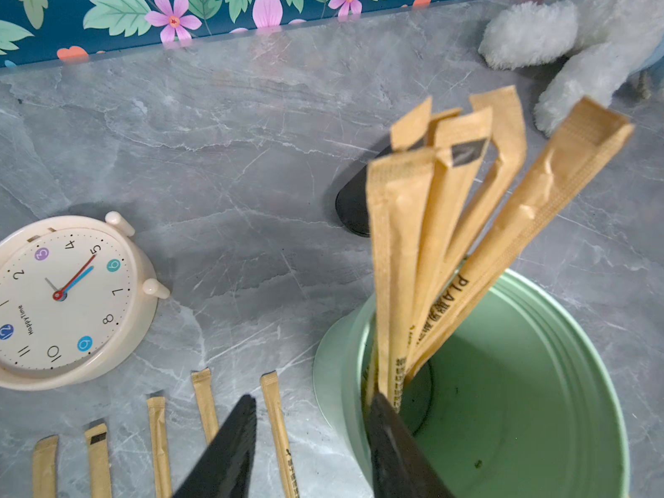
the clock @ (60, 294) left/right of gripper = left
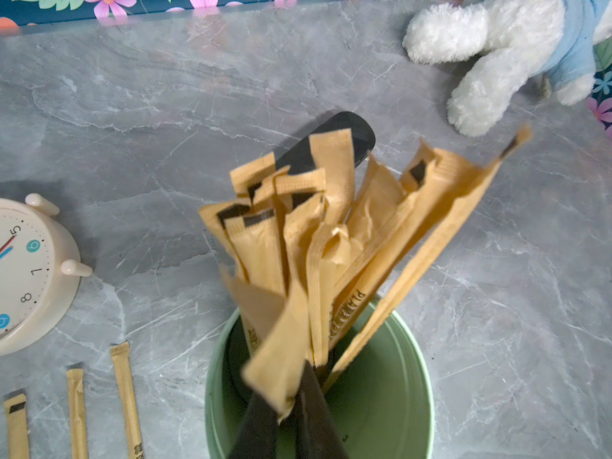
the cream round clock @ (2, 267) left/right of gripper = left
